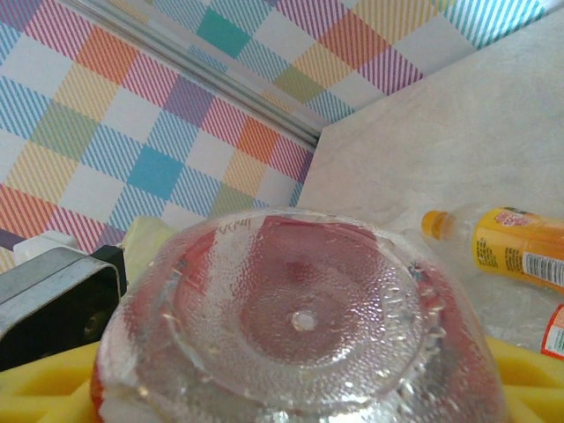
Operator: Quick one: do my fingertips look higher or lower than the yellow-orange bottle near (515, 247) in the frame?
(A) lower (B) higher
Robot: (A)
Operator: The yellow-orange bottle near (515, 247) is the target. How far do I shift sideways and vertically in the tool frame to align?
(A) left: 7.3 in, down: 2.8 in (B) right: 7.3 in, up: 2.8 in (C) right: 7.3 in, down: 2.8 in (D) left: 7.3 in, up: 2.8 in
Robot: (C)
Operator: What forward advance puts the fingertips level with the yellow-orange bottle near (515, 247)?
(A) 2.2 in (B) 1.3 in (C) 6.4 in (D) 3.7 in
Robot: (C)
